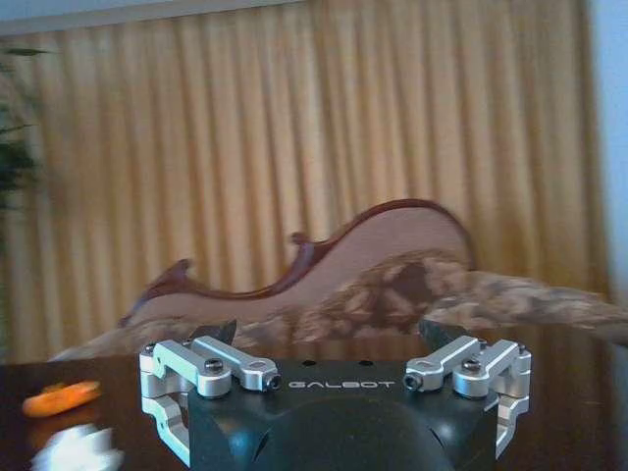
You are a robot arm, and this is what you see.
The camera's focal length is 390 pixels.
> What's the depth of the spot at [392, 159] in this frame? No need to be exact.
232 centimetres
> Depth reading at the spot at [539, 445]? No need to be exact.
32 centimetres
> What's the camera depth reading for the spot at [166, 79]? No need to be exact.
234 centimetres
